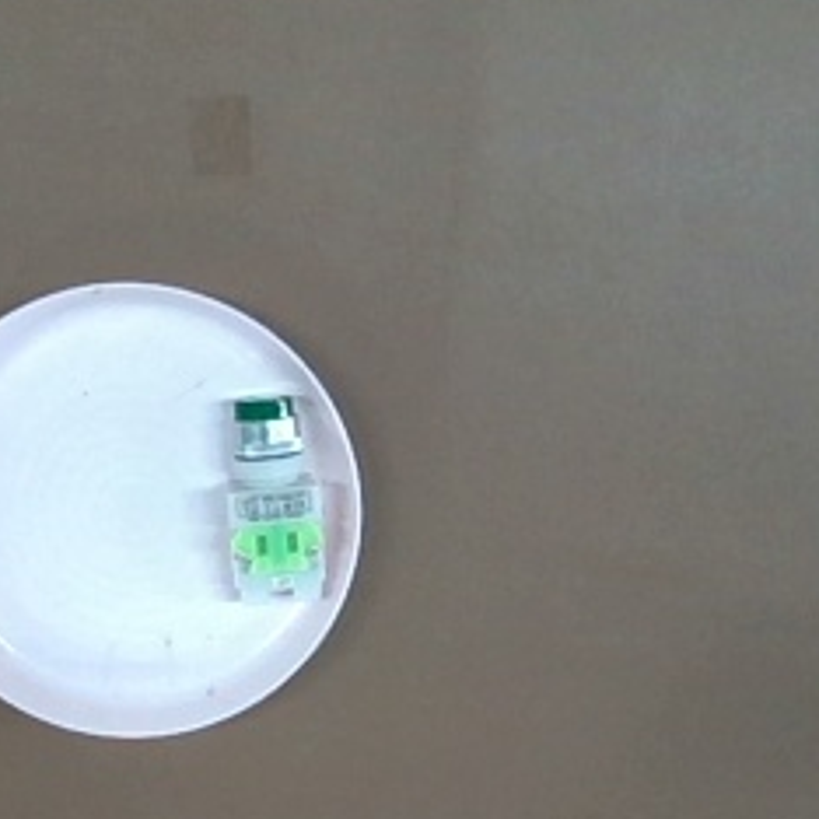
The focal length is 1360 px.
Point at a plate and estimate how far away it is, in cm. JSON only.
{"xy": [61, 516], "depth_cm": 55.5}
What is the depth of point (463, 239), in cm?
53.9
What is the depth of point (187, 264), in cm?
53.6
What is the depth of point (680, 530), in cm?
56.9
